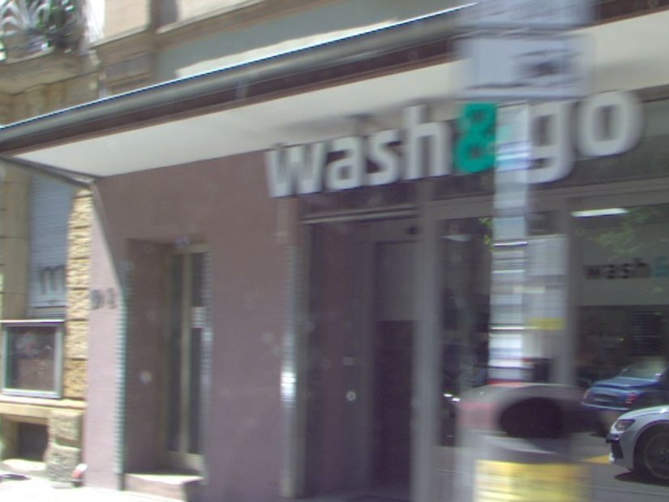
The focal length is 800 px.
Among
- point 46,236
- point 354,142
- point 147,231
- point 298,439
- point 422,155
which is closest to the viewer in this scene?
point 422,155

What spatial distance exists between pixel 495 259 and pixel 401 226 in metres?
0.74

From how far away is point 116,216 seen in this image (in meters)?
8.11

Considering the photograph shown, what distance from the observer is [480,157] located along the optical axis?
5039 millimetres

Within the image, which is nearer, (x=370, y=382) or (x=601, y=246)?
(x=370, y=382)

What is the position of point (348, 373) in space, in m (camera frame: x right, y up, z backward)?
(0.13, -1.07, -7.18)

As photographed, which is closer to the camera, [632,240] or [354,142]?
[354,142]

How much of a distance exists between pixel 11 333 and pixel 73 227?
173 cm

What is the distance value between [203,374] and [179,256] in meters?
1.45

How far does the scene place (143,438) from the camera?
26.9 ft

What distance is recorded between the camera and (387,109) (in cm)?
277

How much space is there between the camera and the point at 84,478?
8027 millimetres

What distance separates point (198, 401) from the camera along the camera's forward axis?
714cm

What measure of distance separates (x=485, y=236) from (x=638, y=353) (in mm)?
4708

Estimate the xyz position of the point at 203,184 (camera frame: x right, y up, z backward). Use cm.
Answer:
(-117, 56, -736)

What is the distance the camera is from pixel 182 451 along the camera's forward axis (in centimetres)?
715

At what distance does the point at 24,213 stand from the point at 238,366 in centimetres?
435

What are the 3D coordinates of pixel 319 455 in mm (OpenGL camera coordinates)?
(-138, -1778, -7108)

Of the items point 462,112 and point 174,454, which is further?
point 174,454

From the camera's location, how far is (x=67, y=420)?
8.38m

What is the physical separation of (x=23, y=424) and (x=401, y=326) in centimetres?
539

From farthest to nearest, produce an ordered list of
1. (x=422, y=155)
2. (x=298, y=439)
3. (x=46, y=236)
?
(x=46, y=236)
(x=298, y=439)
(x=422, y=155)

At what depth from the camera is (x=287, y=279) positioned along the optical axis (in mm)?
6819
